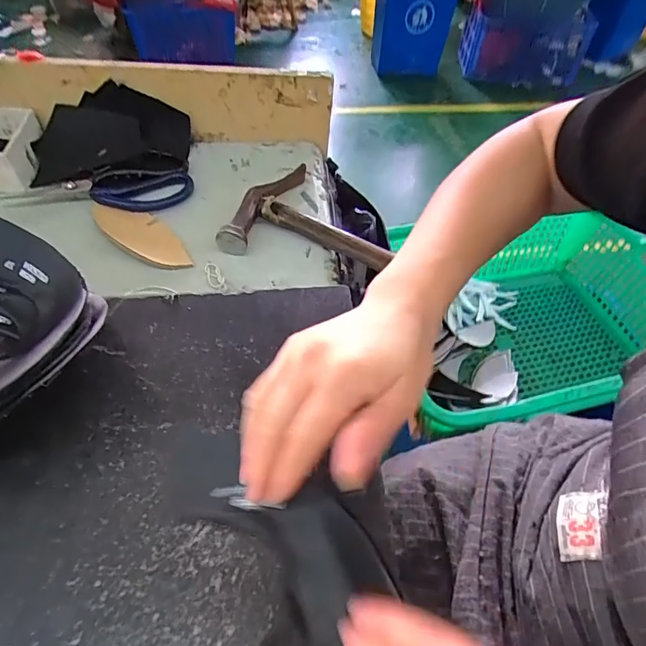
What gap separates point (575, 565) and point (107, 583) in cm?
29.3

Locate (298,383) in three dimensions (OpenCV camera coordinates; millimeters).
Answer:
(-12, 31, 235)

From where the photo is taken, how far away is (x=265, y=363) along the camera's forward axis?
13.76 inches

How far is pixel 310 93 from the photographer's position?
21.51 inches

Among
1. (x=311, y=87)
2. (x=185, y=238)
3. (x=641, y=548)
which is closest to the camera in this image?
(x=641, y=548)

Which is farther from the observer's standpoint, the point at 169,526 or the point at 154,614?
the point at 169,526

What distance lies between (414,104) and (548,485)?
2235 mm

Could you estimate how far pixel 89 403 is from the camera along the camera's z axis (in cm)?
32.1

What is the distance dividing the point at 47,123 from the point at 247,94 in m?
0.239

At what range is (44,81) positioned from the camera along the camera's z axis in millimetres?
517

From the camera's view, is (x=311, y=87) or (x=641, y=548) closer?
(x=641, y=548)

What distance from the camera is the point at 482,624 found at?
325 mm

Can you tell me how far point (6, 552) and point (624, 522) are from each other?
33.6 cm

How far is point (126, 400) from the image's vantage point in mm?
323

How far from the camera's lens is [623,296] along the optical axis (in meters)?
0.799

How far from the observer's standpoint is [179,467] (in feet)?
0.956

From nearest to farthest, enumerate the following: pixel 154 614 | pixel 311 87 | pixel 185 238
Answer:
pixel 154 614
pixel 185 238
pixel 311 87

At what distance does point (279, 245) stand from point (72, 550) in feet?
1.028

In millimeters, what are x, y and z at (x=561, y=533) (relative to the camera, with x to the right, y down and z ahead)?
(169, 149, 330)

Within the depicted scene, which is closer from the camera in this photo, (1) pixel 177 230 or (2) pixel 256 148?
(1) pixel 177 230

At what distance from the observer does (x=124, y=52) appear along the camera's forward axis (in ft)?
7.916

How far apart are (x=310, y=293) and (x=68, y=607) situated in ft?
0.848

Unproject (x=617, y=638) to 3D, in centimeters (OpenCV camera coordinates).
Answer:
(17.5, 18.8, 27.7)
